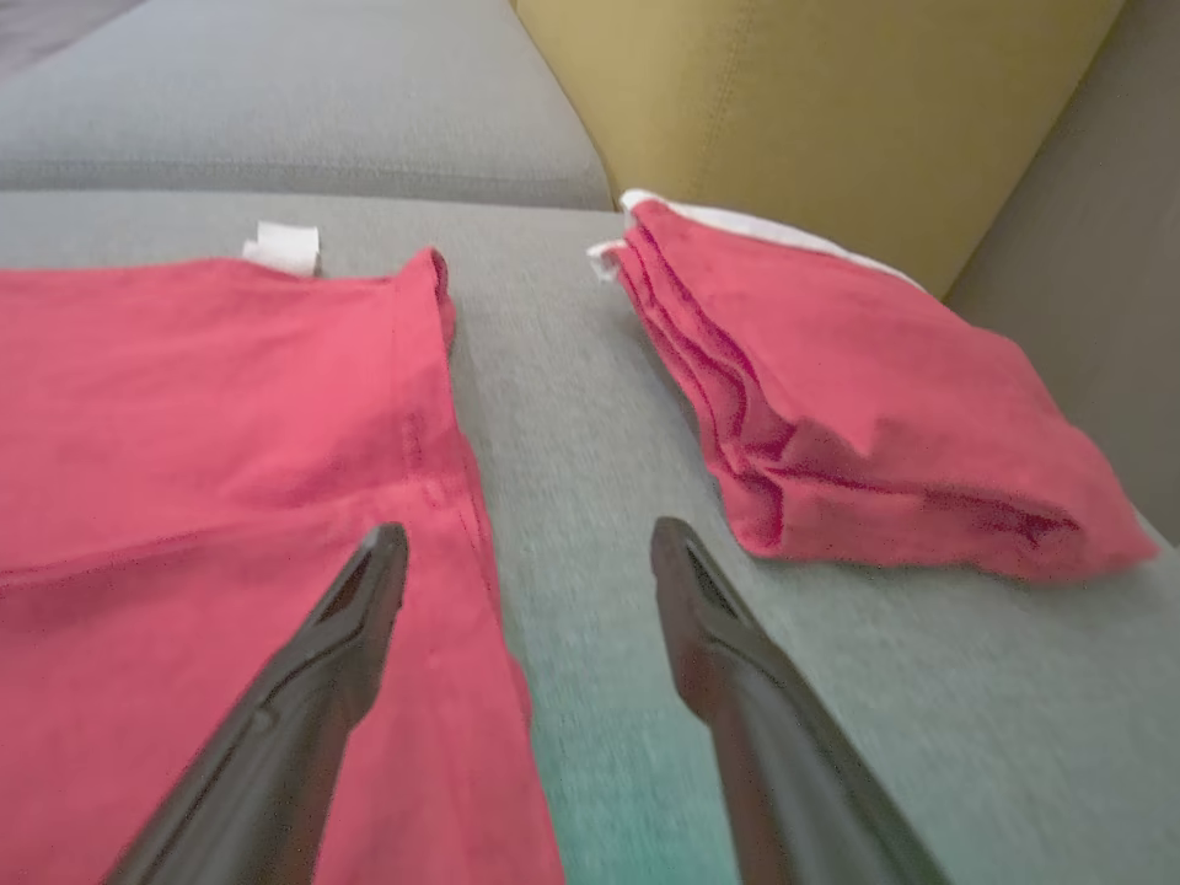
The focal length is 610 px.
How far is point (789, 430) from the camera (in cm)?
16.6
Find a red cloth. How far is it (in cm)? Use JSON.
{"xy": [899, 456], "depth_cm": 16.4}
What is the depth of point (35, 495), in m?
0.149
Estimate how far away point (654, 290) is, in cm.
20.5
